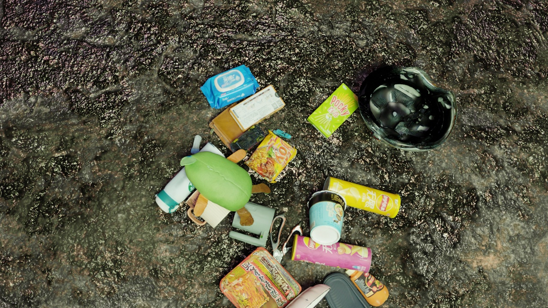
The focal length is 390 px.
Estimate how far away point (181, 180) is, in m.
1.06
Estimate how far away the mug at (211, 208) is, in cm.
109.5
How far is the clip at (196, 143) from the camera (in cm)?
114.0
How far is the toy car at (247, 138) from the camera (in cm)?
111.5
